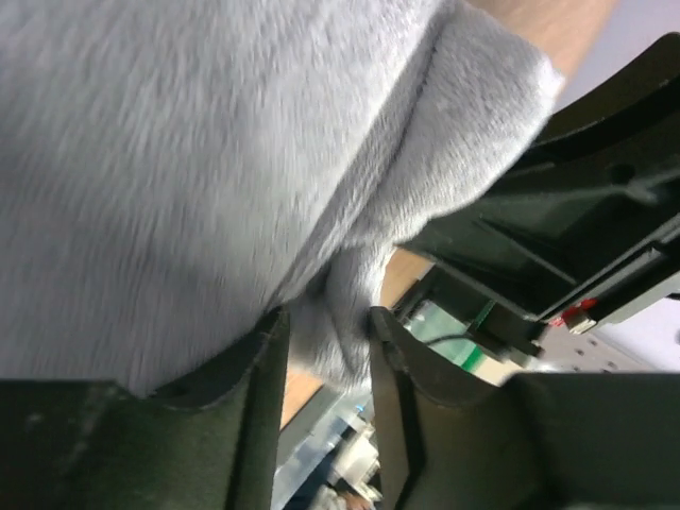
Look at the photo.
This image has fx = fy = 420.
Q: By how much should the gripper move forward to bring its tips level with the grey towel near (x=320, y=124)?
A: 1.6cm
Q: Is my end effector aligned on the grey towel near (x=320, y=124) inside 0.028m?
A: No
